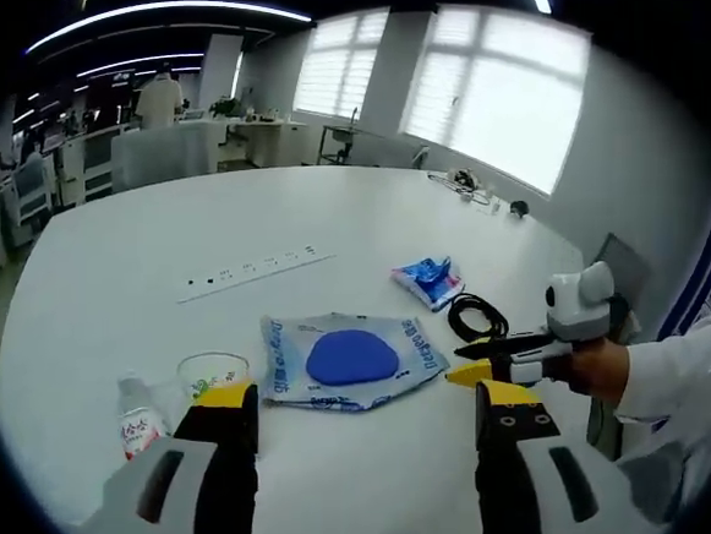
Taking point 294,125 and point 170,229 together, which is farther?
point 294,125

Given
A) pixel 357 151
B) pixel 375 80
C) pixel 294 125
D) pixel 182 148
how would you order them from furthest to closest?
1. pixel 294 125
2. pixel 375 80
3. pixel 357 151
4. pixel 182 148

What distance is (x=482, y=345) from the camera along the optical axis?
0.922 feet

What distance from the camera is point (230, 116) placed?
267.1 cm

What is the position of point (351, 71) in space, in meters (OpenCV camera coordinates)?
(-0.085, -2.699, 2.825)

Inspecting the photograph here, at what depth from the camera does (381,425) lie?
9.27 inches

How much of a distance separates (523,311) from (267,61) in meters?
6.31

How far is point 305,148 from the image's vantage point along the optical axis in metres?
3.26

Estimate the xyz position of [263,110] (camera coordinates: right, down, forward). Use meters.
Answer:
(-1.985, -3.319, 4.528)

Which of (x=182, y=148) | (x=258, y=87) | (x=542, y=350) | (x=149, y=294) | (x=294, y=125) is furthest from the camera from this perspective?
(x=258, y=87)

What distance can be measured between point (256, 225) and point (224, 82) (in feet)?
18.70

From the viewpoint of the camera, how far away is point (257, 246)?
46.2cm

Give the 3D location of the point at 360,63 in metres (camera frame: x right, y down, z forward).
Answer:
(0.029, -2.759, 2.694)

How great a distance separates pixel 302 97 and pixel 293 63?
0.93 m

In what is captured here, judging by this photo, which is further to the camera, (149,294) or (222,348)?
(149,294)

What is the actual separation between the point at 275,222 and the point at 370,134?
2.77 metres

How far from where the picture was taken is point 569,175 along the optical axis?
1.47 metres

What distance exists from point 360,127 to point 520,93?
6.524 ft

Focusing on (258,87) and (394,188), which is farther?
(258,87)

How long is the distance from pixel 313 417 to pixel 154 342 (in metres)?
0.22

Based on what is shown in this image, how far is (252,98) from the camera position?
4.75m

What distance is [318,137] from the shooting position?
331.5 centimetres

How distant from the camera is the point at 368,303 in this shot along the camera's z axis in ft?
1.31
